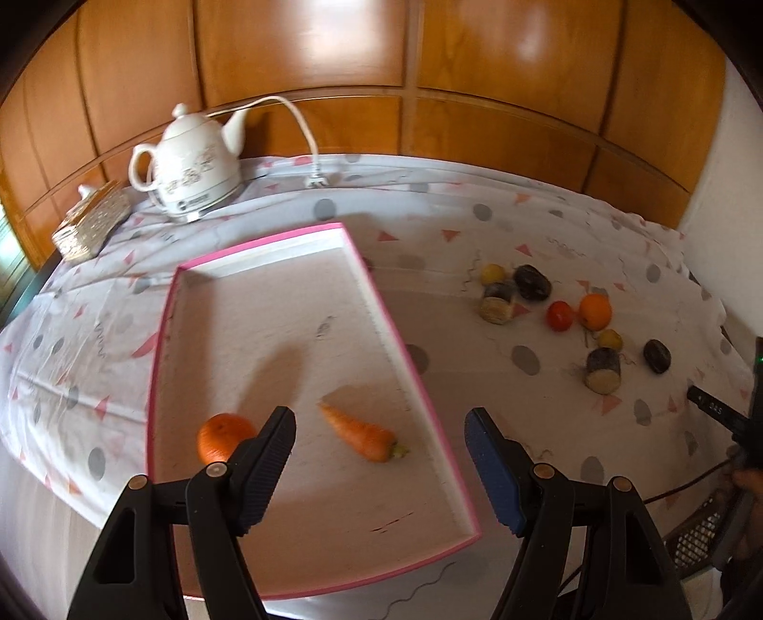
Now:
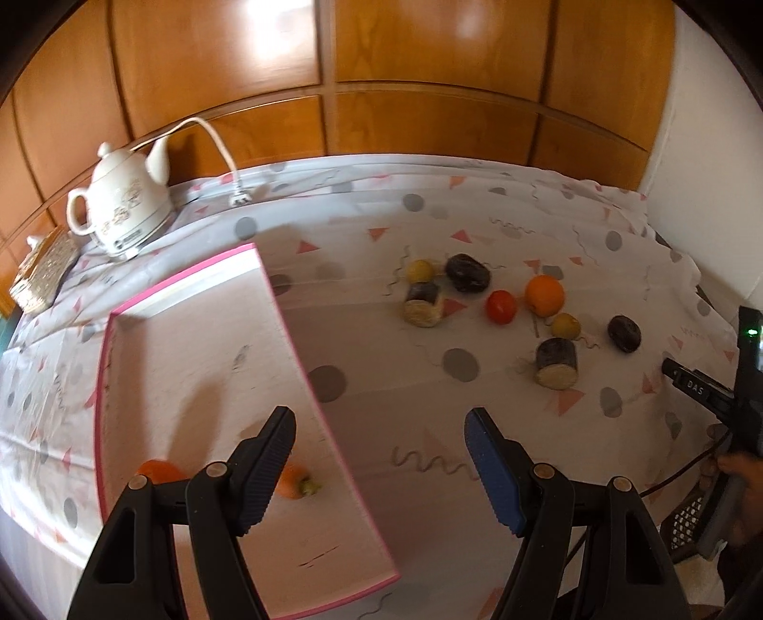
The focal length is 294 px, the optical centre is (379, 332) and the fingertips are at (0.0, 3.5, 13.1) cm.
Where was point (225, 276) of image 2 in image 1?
[309, 249]
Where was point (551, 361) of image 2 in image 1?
[600, 366]
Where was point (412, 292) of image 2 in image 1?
[489, 290]
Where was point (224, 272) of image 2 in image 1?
[308, 245]
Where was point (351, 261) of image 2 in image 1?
[428, 256]
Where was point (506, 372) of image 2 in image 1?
[561, 373]
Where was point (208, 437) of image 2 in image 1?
[285, 397]
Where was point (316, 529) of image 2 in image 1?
[394, 494]
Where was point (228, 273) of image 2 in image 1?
[312, 247]
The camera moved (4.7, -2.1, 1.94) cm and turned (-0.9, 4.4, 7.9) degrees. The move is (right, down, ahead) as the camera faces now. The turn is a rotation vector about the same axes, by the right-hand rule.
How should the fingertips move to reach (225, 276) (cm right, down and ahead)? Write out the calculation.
Same point in image 1: (309, 249)
Lens distortion: too large to triangulate
Depth ≈ 26.6 cm
Right of the camera ≈ -15.6 cm
Down from the camera ≈ -5.7 cm
Offset = (right, down, depth) - fingertips = (-15.6, -5.7, 26.6) - (0.0, 3.5, 13.1) = (-15.6, -9.2, 13.5) cm
Between the fingers? no
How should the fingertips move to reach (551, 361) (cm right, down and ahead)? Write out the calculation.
Same point in image 1: (600, 366)
Lens distortion: too large to triangulate
Depth ≈ 19.0 cm
Right of the camera ≈ 12.7 cm
Down from the camera ≈ 2.2 cm
Offset = (right, down, depth) - fingertips = (12.7, 2.2, 19.0) - (0.0, 3.5, 13.1) = (12.7, -1.3, 5.9) cm
Between the fingers? no
